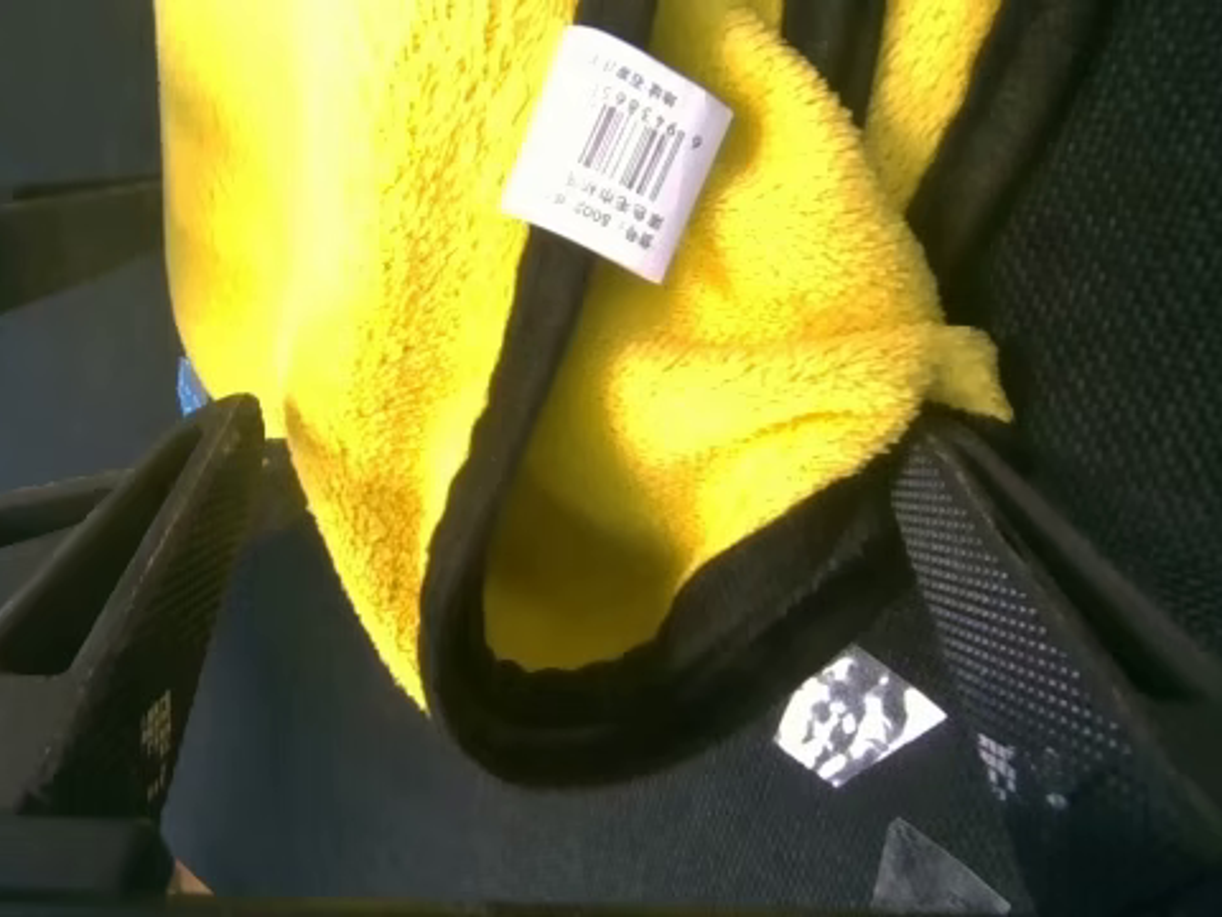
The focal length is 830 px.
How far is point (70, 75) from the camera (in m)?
0.251
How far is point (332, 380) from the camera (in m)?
0.116
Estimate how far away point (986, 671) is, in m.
0.092
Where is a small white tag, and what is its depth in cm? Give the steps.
Position in the image: (617, 156)
Opposite edges: (578, 242), (655, 59)
Apparent span = sqrt((655 - 578)**2 + (242 - 59)**2) = 199 px
Real span ~ 2.2 cm
Depth = focal length * real span / apparent span = 830 * 2.2 / 199 = 9.2 cm
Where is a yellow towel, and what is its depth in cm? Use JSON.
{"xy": [400, 383], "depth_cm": 11.0}
